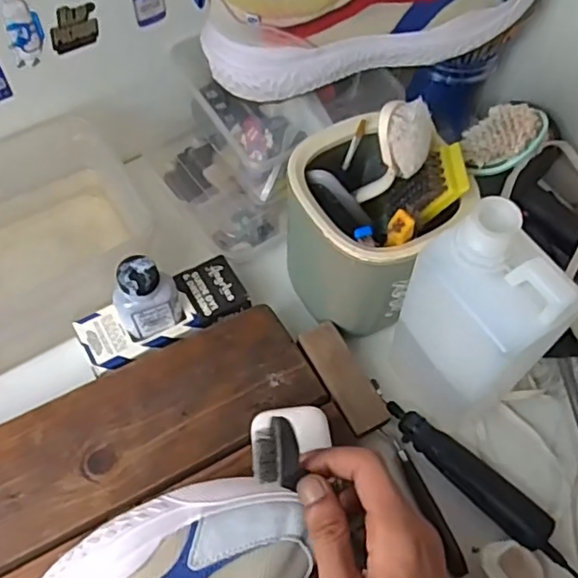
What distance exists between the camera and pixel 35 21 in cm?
46.7

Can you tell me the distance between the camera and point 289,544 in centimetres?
33.8

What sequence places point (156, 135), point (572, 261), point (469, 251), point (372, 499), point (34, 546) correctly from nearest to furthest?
1. point (372, 499)
2. point (469, 251)
3. point (34, 546)
4. point (572, 261)
5. point (156, 135)

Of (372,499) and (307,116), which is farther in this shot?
(307,116)

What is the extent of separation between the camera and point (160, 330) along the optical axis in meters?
0.496

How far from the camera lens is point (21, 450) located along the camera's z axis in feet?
1.430

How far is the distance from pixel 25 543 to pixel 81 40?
390 millimetres

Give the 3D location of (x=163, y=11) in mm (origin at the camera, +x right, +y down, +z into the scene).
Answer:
(-107, -234, 524)

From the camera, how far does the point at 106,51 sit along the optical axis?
1.713 ft

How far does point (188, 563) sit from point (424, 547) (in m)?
0.124

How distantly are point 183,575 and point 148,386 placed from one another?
180 mm

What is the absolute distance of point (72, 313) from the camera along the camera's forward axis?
496mm

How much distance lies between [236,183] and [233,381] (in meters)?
0.201

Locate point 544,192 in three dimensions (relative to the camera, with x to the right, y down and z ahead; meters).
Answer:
(0.244, -0.091, 0.583)

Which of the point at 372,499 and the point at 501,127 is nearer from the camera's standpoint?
the point at 372,499

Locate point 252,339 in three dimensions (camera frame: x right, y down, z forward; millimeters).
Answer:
(-29, 41, 485)

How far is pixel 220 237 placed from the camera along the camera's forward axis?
1.879ft

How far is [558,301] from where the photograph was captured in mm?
328

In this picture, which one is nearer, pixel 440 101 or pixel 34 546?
pixel 34 546

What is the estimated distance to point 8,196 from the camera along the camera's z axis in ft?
1.807

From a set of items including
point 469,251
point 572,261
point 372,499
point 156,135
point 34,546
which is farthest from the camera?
point 156,135

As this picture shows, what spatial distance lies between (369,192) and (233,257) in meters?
0.154

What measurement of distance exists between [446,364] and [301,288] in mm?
158
